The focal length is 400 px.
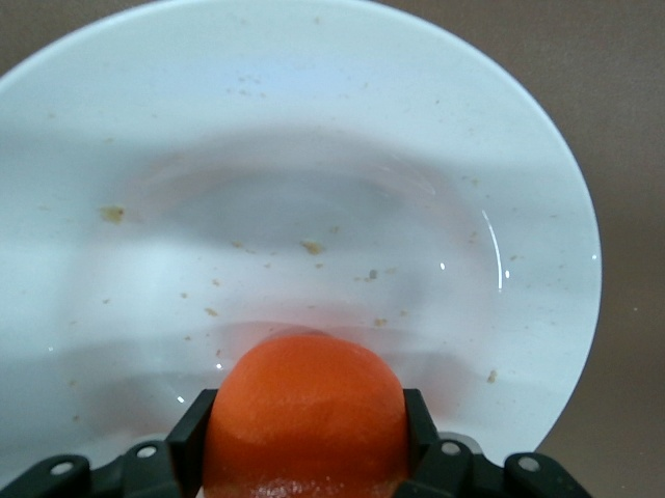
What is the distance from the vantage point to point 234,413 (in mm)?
124

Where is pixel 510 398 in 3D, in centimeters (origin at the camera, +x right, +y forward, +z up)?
(7.4, 17.0, -6.2)

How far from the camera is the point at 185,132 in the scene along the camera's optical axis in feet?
0.417

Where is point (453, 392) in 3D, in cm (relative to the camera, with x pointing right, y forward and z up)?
(5.1, 17.5, -6.1)

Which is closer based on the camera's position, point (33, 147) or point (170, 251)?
point (33, 147)

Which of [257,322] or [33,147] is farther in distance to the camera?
[257,322]

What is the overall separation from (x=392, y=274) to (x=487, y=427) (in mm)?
81

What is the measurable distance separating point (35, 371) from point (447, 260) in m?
0.158

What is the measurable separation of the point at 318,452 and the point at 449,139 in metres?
0.106

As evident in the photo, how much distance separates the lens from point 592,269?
0.485ft

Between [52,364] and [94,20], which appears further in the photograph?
[52,364]

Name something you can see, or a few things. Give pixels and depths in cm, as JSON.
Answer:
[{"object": "speckled plate", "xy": [312, 156], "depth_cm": 14.3}]

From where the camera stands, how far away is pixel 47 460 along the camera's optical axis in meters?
0.104

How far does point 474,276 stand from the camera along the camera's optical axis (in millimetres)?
162

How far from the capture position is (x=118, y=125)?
0.115 m

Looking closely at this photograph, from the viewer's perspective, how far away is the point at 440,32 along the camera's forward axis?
0.111 meters

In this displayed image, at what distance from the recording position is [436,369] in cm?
17.6

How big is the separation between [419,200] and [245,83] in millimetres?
74
